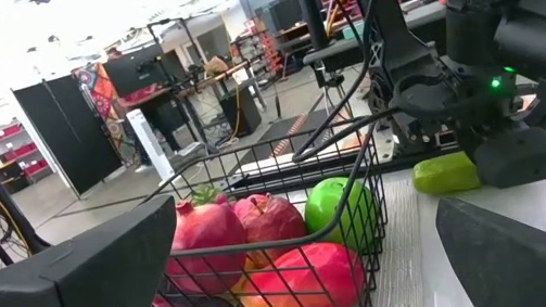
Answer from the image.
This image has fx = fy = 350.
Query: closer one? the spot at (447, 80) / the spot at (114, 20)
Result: spot at (447, 80)
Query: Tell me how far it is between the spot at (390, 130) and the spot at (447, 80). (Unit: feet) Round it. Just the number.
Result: 1
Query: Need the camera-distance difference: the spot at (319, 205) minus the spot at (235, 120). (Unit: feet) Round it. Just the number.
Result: -13
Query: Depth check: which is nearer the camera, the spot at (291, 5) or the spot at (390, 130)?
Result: spot at (390, 130)
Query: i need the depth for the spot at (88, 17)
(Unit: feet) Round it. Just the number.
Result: 15
